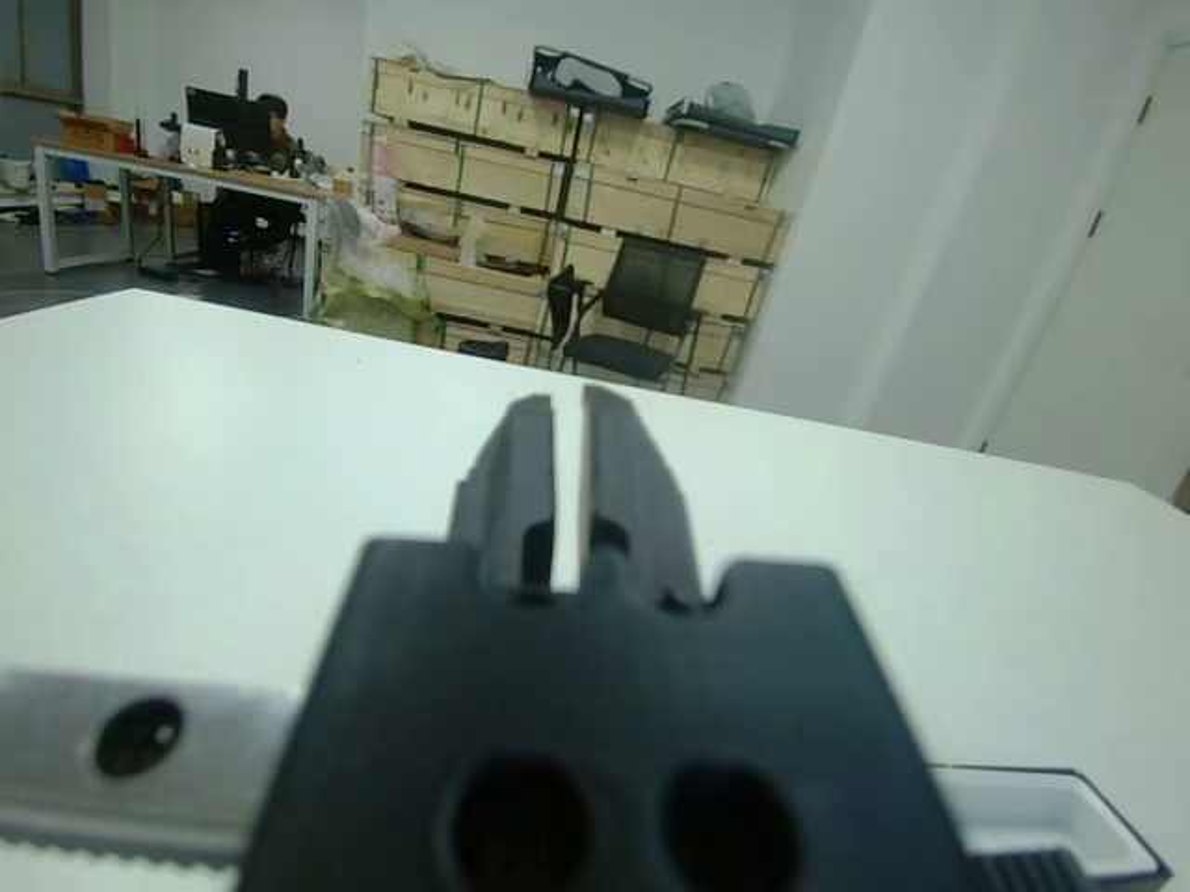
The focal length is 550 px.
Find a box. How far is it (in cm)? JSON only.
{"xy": [84, 131], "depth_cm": 291.6}
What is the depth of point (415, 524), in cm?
34.4
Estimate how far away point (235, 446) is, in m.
0.386
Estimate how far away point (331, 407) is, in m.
0.470
